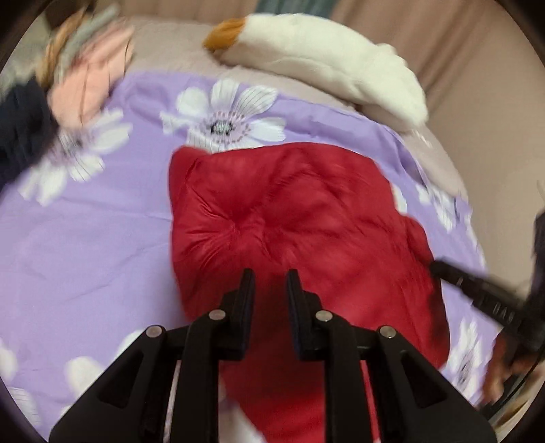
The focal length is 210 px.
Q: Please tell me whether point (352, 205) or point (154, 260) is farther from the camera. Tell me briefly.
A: Probably point (154, 260).
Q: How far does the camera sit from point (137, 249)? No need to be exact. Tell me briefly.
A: Close to 8 inches.
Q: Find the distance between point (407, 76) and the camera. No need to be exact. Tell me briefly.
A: Looks like 15 inches.
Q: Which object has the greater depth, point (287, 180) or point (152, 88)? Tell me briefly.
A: Point (152, 88), I'd say.
